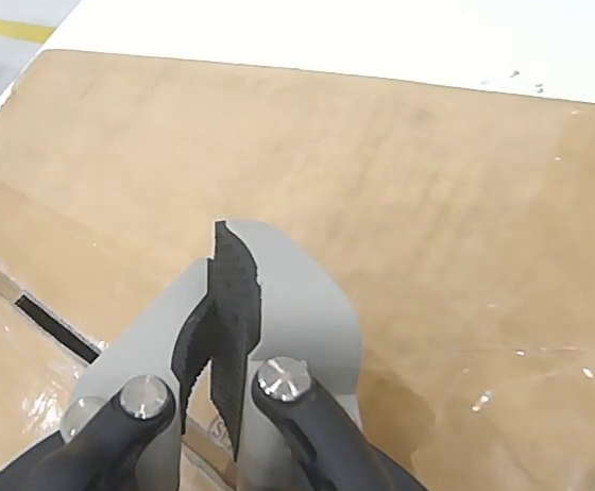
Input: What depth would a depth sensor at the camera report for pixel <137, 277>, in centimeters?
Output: 16.2
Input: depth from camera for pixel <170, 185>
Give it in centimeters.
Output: 17.3
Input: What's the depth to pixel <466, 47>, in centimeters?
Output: 37.7
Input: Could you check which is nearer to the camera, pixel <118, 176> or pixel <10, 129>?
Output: pixel <118, 176>
